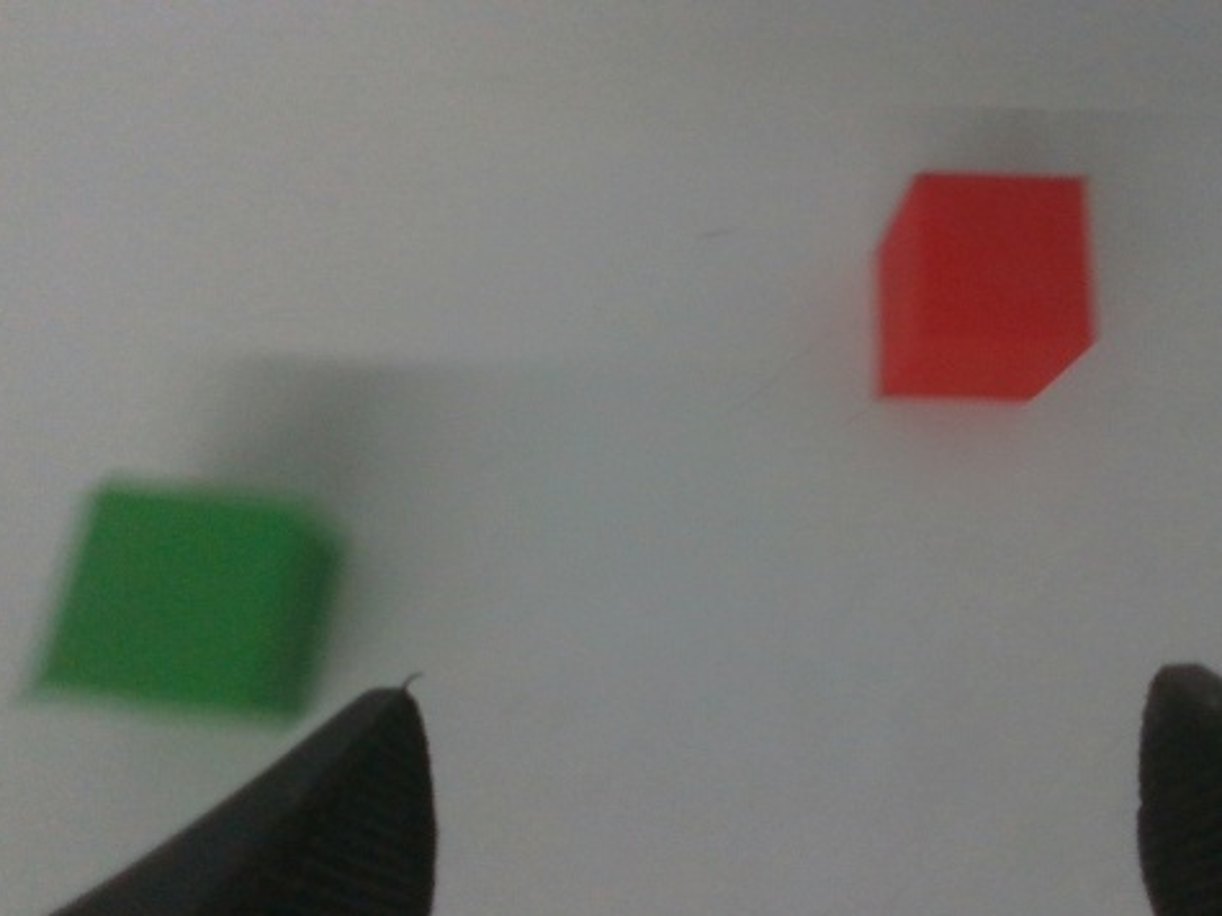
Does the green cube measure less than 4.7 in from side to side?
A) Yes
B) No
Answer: A
